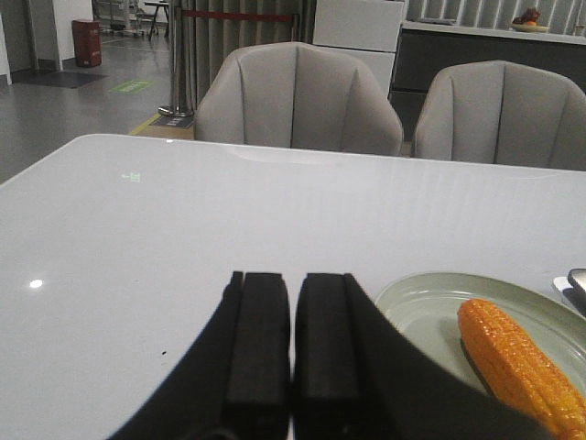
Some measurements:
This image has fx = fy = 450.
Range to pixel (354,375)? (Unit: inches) About 3.2 in from the camera.
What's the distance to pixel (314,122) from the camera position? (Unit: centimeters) Close to 115.0 cm.
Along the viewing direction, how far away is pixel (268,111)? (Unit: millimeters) The depth is 1135 mm.
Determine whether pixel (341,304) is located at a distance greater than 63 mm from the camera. Yes
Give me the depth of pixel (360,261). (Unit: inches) 20.1 in.
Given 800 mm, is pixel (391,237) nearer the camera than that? Yes
